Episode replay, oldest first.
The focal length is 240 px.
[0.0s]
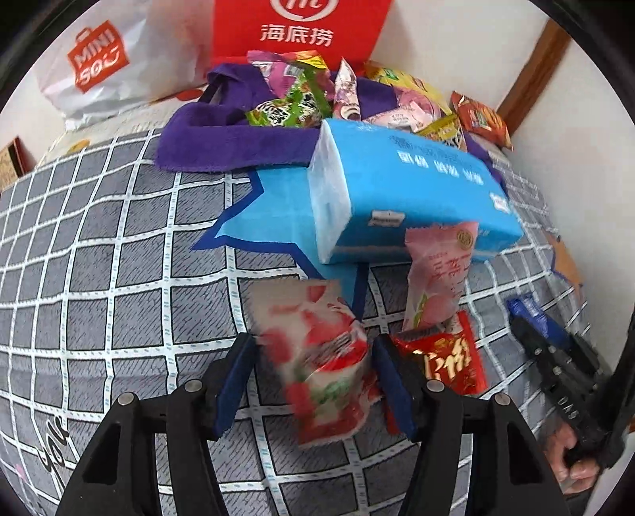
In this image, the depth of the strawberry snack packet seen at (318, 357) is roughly 3.7 inches.
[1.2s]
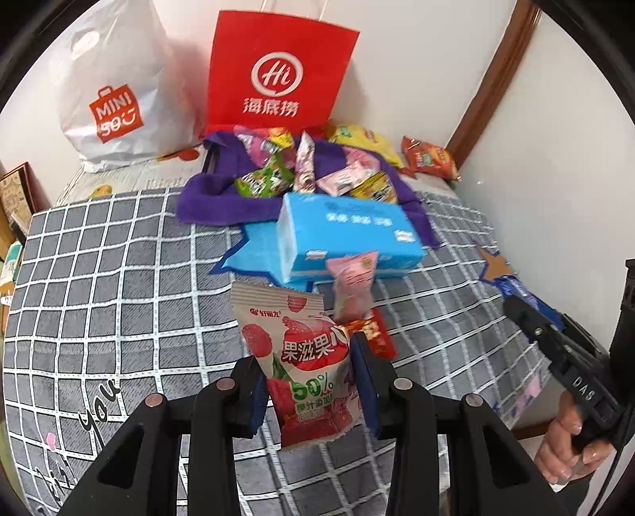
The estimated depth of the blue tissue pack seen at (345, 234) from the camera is 9.3 inches.
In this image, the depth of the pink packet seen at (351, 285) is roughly 9.0 inches.
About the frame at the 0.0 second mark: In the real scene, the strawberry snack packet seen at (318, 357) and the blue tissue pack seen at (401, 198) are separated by 3.3 inches, point to point.
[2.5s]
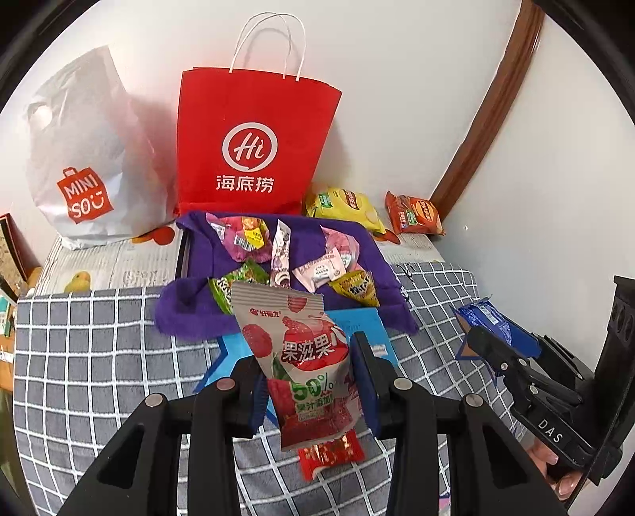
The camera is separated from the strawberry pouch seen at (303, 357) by 3.6 inches.
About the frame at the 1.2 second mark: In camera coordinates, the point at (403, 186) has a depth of 15.3 inches.
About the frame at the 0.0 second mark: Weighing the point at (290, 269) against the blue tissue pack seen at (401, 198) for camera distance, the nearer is the blue tissue pack seen at (401, 198).
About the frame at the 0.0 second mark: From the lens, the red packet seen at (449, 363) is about 4.3 inches away.
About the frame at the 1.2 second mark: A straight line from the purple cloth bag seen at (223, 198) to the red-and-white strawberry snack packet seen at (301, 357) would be 8.8 inches long.
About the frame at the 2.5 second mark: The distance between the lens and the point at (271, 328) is 3.6 inches.
